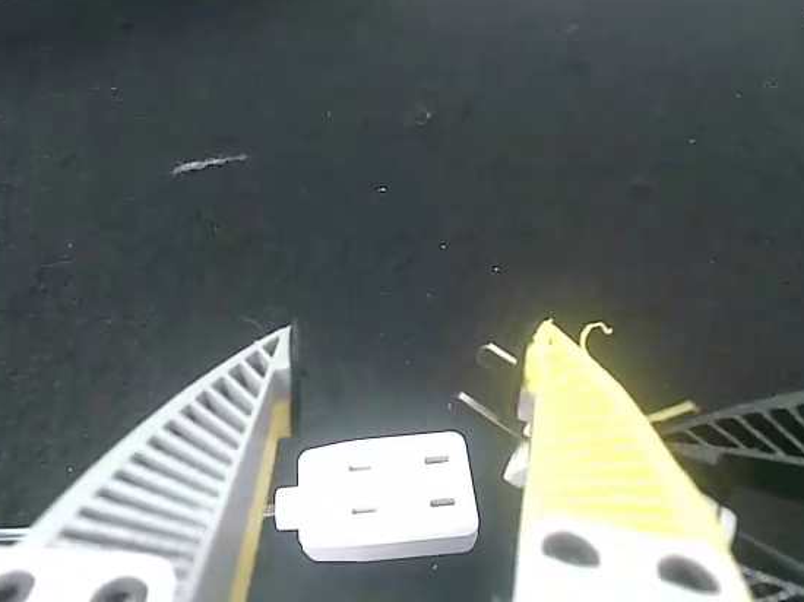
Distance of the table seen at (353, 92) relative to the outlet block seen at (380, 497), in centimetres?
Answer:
22.7 cm
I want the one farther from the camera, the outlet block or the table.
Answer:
The table
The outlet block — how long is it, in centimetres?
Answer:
5.6 cm
